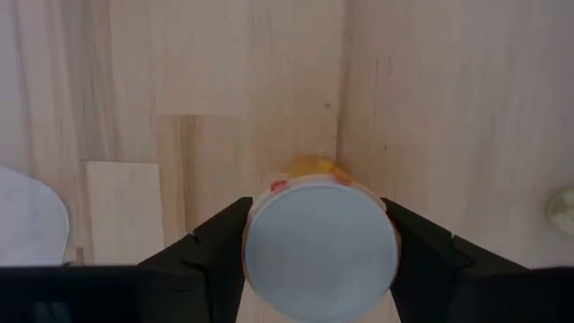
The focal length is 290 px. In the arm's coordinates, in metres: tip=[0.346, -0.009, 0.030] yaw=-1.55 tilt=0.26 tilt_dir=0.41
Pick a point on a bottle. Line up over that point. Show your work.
Bottle: at (320, 244)
Where the gripper would land: (315, 214)
Offset right in the image ≈ 0.002 m
Offset up in the image ≈ -0.001 m
Image right, in the arm's axes = (cos(yaw), sin(yaw)) = (cos(-1.55), sin(-1.55)) = (0.021, -1.000)
Image up, in the arm's axes = (-sin(yaw), cos(yaw)) = (1.000, 0.021)
Move = offset right × image right + offset up × image up = 0.002 × (0.021, -1.000) + (-0.001) × (1.000, 0.021) = (-0.001, -0.002) m
Goal = tip + move = (0.346, -0.009) + (-0.001, -0.002) = (0.345, -0.011) m
Length of the move = √((-0.001)² + (-0.002)²) = 0.002 m
Lined up before the move (within 0.02 m)? 0.002 < 0.02, so yes
